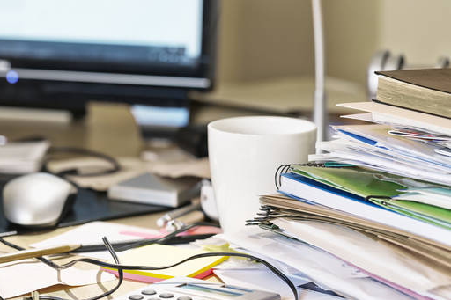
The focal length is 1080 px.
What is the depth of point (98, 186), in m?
1.170
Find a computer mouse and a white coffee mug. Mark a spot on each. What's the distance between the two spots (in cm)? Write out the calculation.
Computer mouse: pixel (37, 200), depth ≈ 102.0 cm
White coffee mug: pixel (252, 161), depth ≈ 93.5 cm
Offset in the image plane ≈ 19.9 cm
Depth offset = 102.0 - 93.5 = 8.5 cm
Straight-line distance = sqrt(offset in the image plane^2 + depth offset^2) = sqrt(19.9^2 + 8.5^2) = 21.6 cm
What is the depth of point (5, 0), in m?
1.414
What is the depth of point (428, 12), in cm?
150.2
